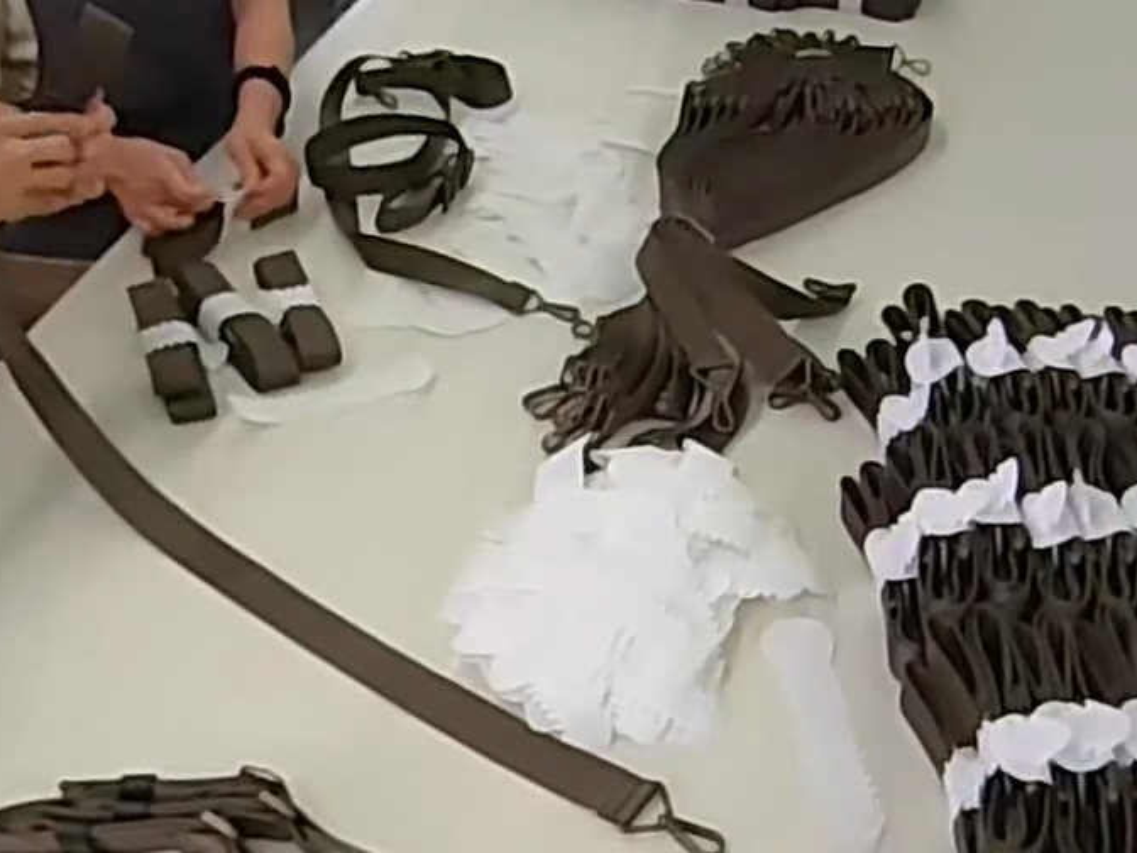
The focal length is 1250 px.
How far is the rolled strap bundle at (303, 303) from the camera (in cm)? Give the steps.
Opposite edges: (270, 254), (328, 370)
Actual span ≈ 12.0 cm
Apparent span = sqrt((328 - 270)^2 + (370 - 254)^2) = 130 px
Distance from the camera = focal length * actual span / apparent span = 1250 * 12.0 / 130 = 115.4 cm
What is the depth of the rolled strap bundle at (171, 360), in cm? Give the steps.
Opposite edges: (154, 278), (193, 422)
Actual span ≈ 13.1 cm
Apparent span = sqrt((193 - 154)^2 + (422 - 278)^2) = 149 px
Distance from the camera = focal length * actual span / apparent span = 1250 * 13.1 / 149 = 109.9 cm
